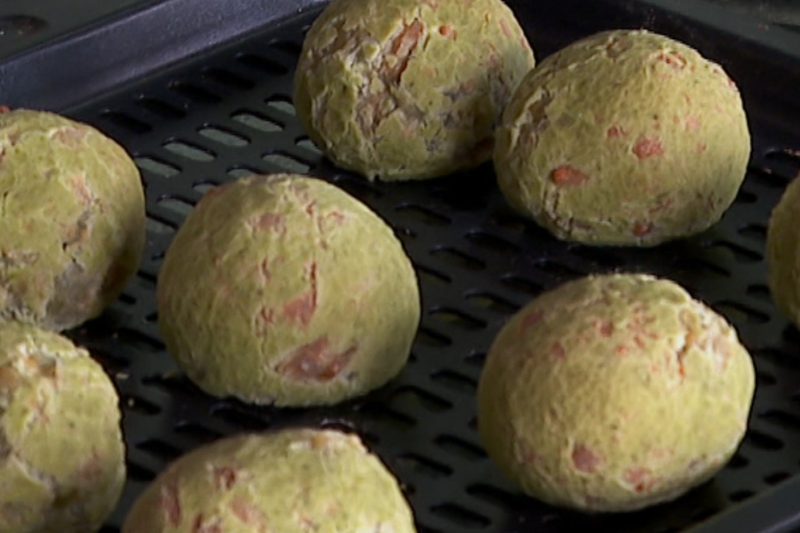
Width-wise, the cracked dough ball at column 614, row 394 comes in at 0.054 m.
The cracked dough ball at column 614, row 394 has a depth from the camera of 0.600 m.
